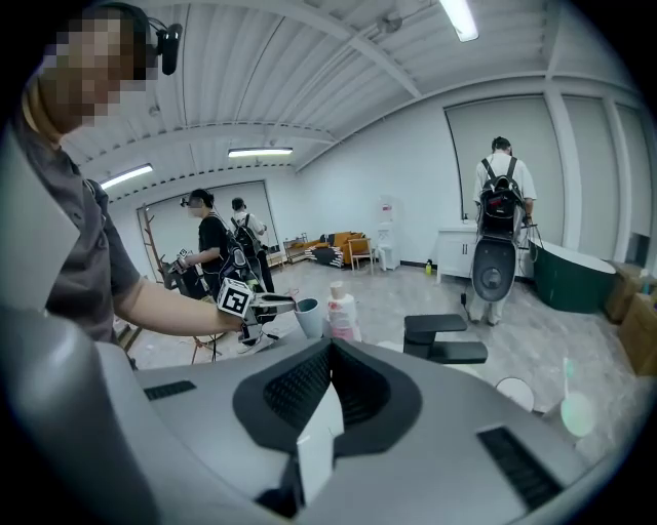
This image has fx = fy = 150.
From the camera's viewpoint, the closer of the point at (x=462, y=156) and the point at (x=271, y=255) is the point at (x=462, y=156).
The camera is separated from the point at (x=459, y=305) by 1.4 m.
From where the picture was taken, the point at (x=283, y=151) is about 2.4 m away.
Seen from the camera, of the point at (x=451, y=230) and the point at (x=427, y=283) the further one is the point at (x=427, y=283).
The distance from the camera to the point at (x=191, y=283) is 2.5 m.
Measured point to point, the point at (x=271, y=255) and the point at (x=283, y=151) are 2.8 m apart.
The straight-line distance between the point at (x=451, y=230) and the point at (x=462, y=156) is 1.2 m.
